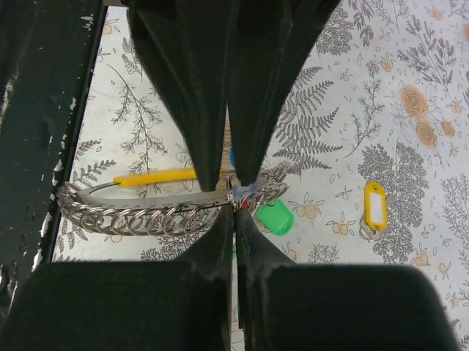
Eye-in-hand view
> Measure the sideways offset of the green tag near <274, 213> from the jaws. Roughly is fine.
0.03 meters to the right
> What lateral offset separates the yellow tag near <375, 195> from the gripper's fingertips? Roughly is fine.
0.13 meters to the right
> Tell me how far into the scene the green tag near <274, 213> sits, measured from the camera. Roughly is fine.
0.23 meters
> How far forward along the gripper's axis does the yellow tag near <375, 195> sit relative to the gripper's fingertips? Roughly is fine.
0.08 meters
